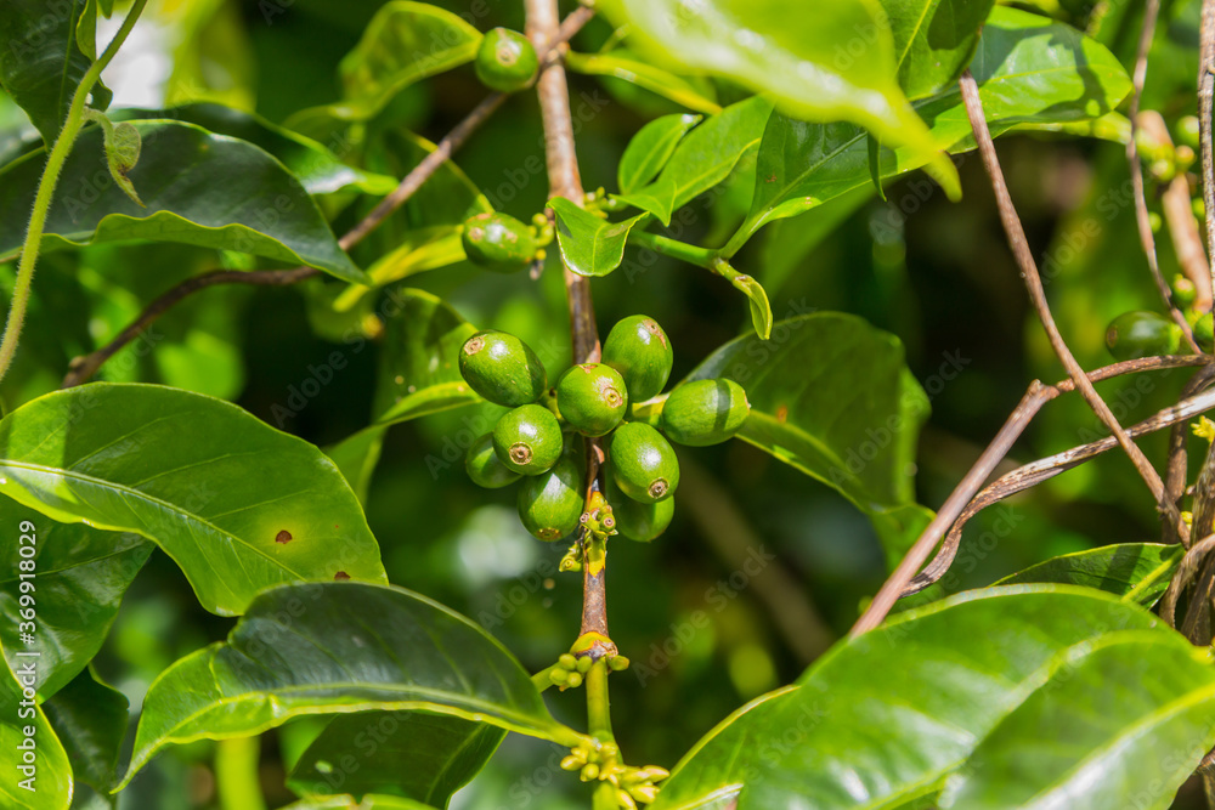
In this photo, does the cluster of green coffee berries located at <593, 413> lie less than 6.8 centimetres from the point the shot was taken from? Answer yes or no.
No.
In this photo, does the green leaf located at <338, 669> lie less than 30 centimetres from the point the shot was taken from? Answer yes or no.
Yes.
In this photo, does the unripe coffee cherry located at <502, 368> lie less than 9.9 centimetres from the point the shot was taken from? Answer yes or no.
No.
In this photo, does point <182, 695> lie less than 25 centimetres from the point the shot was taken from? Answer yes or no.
Yes.
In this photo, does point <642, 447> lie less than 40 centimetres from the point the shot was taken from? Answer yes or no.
Yes.
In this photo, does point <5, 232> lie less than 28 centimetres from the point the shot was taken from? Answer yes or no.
Yes.
